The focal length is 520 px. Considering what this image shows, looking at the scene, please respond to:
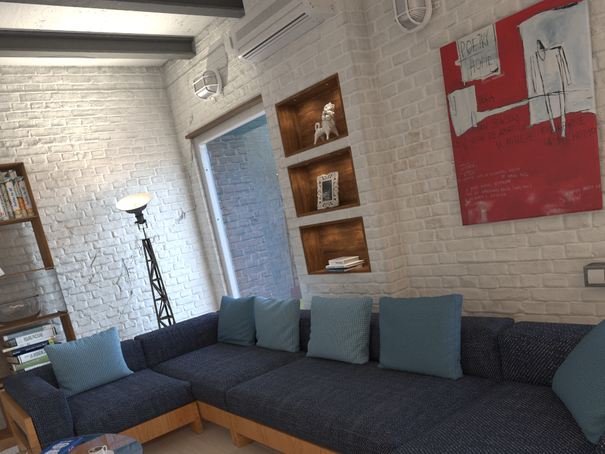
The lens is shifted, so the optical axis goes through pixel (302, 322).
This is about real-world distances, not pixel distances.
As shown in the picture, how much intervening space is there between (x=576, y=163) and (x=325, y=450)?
1788mm

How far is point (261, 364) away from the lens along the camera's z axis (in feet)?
11.6

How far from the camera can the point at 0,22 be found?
3.59m

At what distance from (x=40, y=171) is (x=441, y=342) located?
3883 mm

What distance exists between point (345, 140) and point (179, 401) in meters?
2.04

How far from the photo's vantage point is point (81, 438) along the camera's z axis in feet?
9.08

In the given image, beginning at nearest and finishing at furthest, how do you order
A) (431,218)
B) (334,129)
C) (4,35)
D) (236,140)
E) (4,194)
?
(431,218) < (334,129) < (4,35) < (4,194) < (236,140)

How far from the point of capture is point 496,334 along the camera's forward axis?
8.27ft

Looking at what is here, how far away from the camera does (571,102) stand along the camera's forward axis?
2.33m

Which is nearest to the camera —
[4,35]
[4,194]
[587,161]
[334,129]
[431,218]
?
[587,161]

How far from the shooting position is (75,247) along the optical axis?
476 cm

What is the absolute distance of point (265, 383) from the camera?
310 cm

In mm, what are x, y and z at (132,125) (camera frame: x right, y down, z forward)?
(-1661, -1929, 5020)

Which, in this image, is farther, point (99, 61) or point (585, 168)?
point (99, 61)

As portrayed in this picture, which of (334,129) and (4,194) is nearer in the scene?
(334,129)

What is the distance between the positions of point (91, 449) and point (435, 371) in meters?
1.74

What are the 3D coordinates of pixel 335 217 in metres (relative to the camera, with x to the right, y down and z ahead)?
(0.23, -0.73, 3.54)

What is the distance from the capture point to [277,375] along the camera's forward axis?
3.20 meters

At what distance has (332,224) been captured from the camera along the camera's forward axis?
3.84 metres

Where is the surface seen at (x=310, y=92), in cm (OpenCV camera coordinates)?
(5, -155, 347)

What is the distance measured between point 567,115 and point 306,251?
2.00 m

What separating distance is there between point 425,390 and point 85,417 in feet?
6.88

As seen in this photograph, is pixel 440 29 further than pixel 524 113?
Yes
